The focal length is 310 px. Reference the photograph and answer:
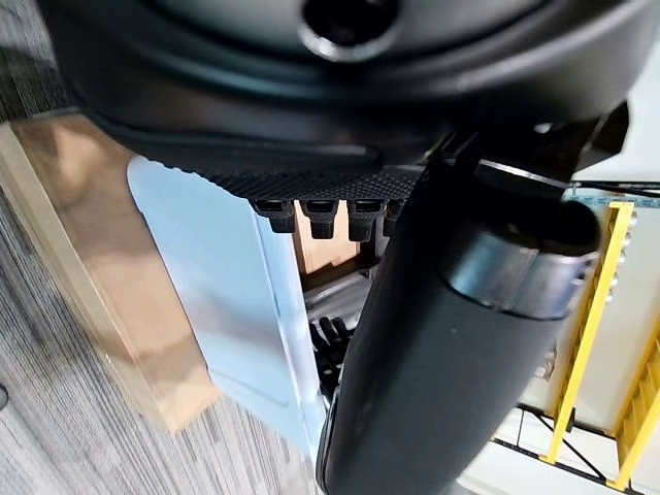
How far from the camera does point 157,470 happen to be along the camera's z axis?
72.0 cm

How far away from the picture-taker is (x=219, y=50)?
1.68 inches

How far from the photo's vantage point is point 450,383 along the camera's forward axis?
0.06 meters

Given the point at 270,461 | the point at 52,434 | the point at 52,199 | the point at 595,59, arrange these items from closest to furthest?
the point at 595,59, the point at 52,199, the point at 52,434, the point at 270,461

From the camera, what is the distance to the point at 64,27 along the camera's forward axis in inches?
1.66

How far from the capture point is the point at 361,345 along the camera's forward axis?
74mm

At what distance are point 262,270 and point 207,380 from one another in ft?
1.26

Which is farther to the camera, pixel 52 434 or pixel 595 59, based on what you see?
pixel 52 434

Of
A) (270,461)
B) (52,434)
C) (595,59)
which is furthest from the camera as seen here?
(270,461)

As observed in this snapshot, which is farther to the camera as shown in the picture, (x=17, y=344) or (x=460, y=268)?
(x=17, y=344)

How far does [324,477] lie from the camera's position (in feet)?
0.31

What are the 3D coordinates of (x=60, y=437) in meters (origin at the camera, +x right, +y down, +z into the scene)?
(-0.504, 0.317, 0.549)

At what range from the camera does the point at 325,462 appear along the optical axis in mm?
94

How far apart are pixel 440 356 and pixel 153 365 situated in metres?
0.59

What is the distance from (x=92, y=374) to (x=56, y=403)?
0.06 metres

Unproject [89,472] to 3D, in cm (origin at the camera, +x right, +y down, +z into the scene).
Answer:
(-49.2, 41.2, 59.7)

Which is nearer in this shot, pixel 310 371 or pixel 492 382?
pixel 492 382

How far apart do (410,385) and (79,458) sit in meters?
0.80

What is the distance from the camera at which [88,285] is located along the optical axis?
45.9 centimetres

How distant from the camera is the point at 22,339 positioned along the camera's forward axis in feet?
1.58

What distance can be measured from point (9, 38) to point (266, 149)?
2.075ft

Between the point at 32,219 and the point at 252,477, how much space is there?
93.9cm

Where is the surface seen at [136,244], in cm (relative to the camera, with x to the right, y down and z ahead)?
(-32.2, -2.3, 48.6)
